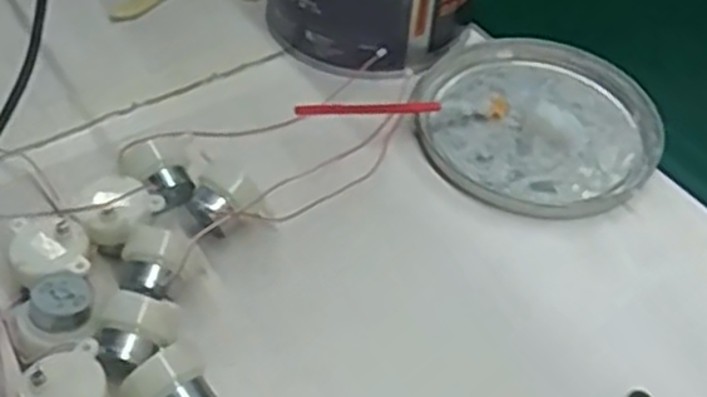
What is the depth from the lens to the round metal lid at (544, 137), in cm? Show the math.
Edges: (415, 131), (665, 131)
Real size parallel to the image plane ~ 13.7 cm
Apparent size = 665 - 415 = 250 px
Focal length ~ 840 px
Distance = focal length * real size / apparent size = 840 * 13.7 / 250 = 46.0 cm
